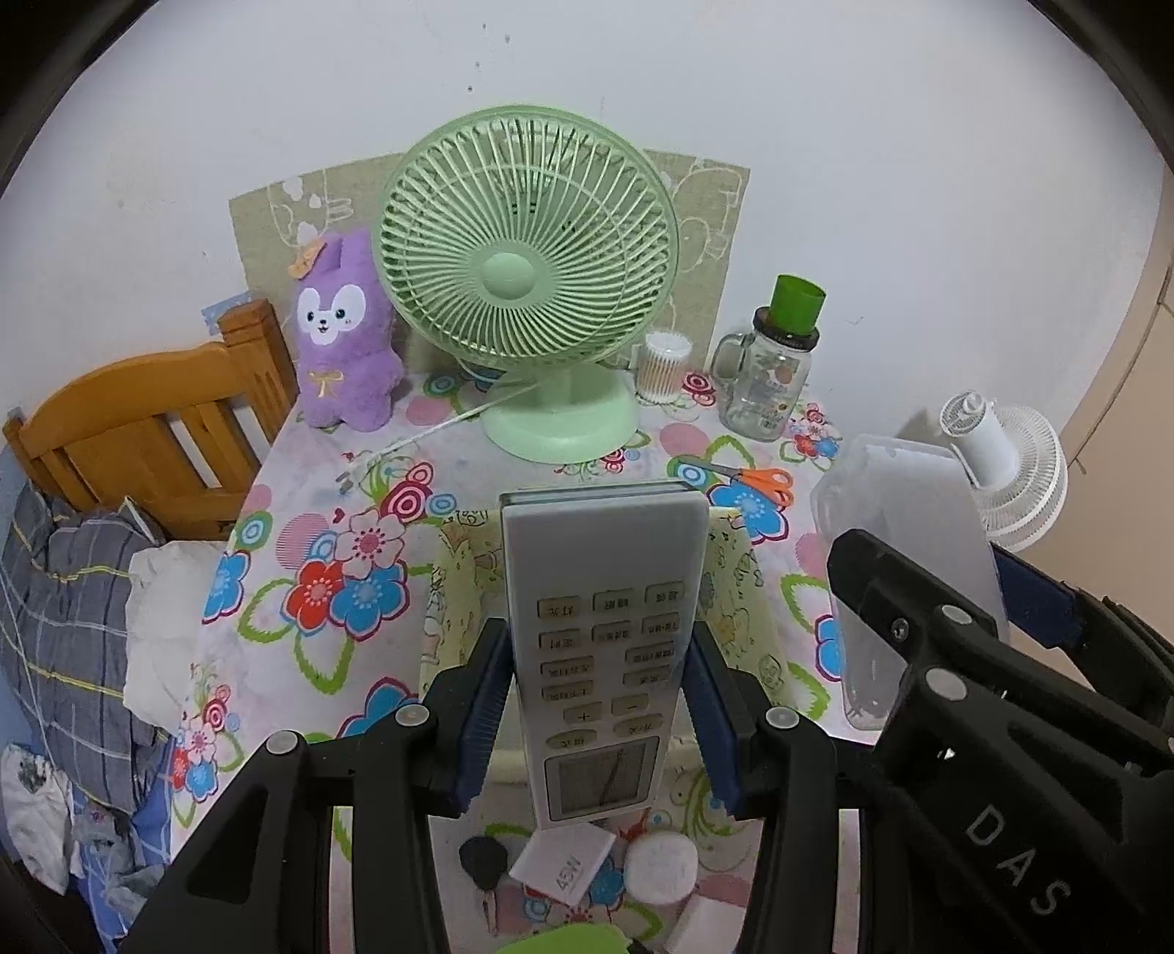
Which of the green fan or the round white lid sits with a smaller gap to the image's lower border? the round white lid
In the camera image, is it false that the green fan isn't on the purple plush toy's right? yes
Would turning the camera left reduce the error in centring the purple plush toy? yes
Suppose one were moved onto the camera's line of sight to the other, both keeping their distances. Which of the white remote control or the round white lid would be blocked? the round white lid
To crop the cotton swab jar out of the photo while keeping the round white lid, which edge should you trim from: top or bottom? top
